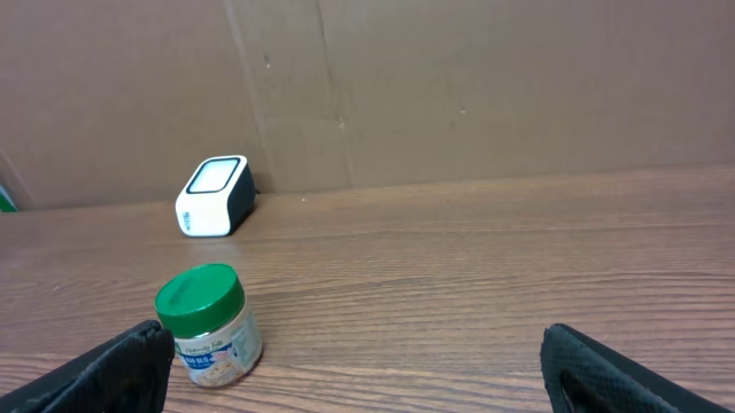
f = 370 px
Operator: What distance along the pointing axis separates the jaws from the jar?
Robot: Approx. 5.8 inches.
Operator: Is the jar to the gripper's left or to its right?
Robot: Left!
